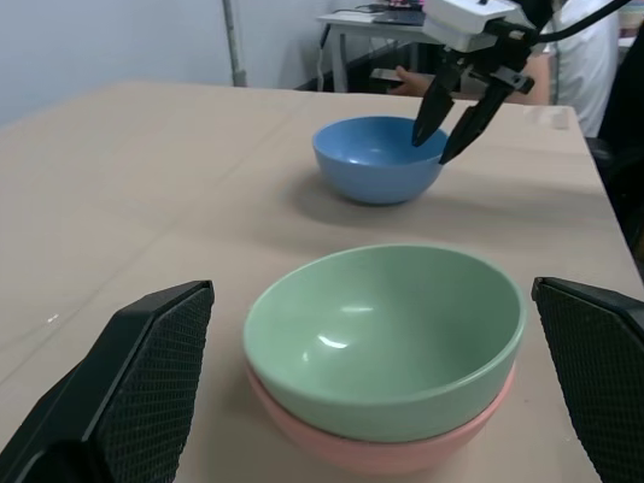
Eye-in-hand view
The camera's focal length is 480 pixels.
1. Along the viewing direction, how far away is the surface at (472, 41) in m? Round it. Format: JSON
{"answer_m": 0.34}
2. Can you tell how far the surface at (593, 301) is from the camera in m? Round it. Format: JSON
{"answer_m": 0.08}
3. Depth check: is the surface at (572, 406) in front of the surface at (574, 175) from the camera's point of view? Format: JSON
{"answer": true}
